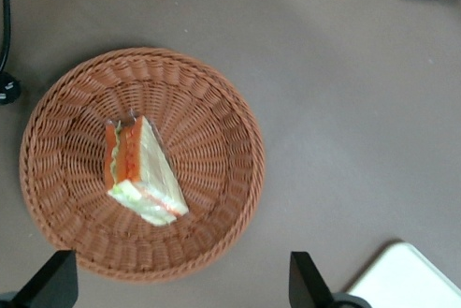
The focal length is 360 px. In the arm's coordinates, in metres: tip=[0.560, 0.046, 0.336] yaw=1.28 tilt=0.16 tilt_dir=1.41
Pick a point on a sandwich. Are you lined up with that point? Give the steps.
Sandwich: at (142, 172)
Where the gripper would land: (164, 146)
Error right in the image ≈ -0.026 m
Error up in the image ≈ -0.010 m
Image right, in the arm's axes = (cos(yaw), sin(yaw)) = (cos(1.28), sin(1.28)) = (0.287, 0.958)
Image up, in the arm's axes = (-sin(yaw), cos(yaw)) = (-0.958, 0.287)
Move = error right * image right + error up * image up = -0.026 * (0.287, 0.958) + (-0.010) * (-0.958, 0.287) = (0.002, -0.028) m
Goal = tip + move = (0.560, 0.046) + (0.002, -0.028) = (0.562, 0.018) m
Distance to move = sqrt(0.002^2 + (-0.028)^2) = 0.028 m
Lined up (within 0.02 m)? 0.028 >= 0.02, so no
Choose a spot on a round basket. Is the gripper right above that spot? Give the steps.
Round basket: at (220, 221)
Where the gripper would land: (164, 146)
Error right in the image ≈ 0.071 m
Error up in the image ≈ -0.103 m
Image right, in the arm's axes = (cos(yaw), sin(yaw)) = (cos(1.28), sin(1.28)) = (0.287, 0.958)
Image up, in the arm's axes = (-sin(yaw), cos(yaw)) = (-0.958, 0.287)
Move = error right * image right + error up * image up = 0.071 * (0.287, 0.958) + (-0.103) * (-0.958, 0.287) = (0.119, 0.038) m
Goal = tip + move = (0.560, 0.046) + (0.119, 0.038) = (0.679, 0.084) m
Distance to move = sqrt(0.119^2 + 0.038^2) = 0.125 m
Lined up (within 0.02 m)? 0.125 >= 0.02, so no
